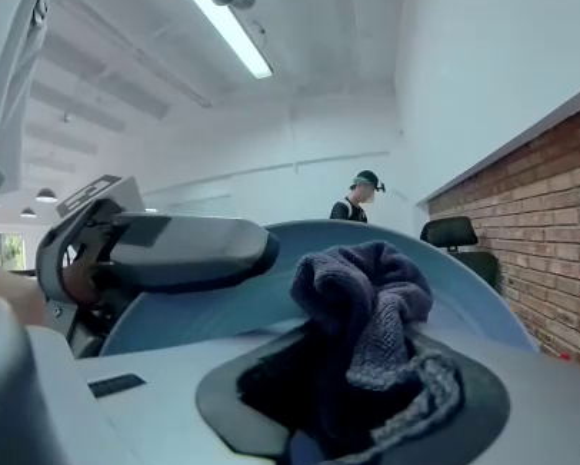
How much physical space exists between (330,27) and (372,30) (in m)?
0.477

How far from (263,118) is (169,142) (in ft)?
6.772

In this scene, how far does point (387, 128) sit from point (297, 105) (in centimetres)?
146.6

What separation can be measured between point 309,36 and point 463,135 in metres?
2.279

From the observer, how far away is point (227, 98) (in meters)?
3.455

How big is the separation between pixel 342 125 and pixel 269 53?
4.678ft

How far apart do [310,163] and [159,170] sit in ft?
10.069

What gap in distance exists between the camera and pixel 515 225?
25.28 inches

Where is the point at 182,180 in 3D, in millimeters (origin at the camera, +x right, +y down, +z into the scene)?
(-1995, -886, 3875)

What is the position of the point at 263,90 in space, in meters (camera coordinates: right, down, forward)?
(-0.546, -2.302, 3.212)

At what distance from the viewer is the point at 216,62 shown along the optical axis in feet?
8.324

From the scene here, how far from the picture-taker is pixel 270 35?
6.624ft

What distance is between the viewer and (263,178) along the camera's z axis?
10.982 ft

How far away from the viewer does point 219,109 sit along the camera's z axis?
11.681 feet

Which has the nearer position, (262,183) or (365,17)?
(365,17)

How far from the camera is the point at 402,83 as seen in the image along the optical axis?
6.593 ft

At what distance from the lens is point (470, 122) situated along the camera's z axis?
2.321 ft

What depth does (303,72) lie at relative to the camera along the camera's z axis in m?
2.663

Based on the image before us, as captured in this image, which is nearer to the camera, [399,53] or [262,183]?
[399,53]

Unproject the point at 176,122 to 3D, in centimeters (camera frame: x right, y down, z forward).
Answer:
(-233.8, -206.1, 391.5)

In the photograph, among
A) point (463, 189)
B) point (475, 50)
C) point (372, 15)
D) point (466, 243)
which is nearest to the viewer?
point (475, 50)

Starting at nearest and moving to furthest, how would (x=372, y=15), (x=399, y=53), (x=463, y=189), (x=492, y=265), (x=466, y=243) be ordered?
(x=492, y=265) < (x=466, y=243) < (x=463, y=189) < (x=372, y=15) < (x=399, y=53)
